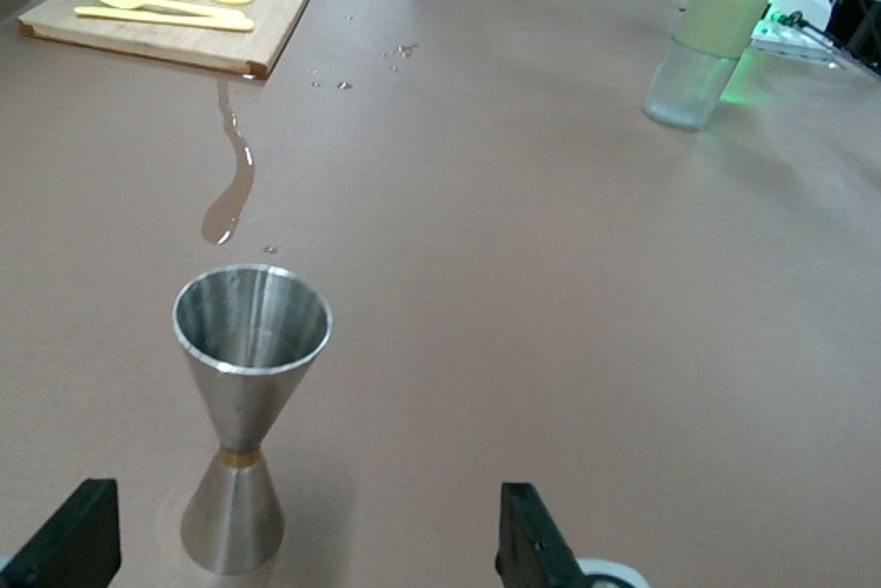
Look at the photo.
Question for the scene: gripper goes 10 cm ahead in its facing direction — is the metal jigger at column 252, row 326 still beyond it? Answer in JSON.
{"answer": false}
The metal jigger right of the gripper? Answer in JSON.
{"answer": false}
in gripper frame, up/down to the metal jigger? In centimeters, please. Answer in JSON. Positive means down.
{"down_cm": -3.1}
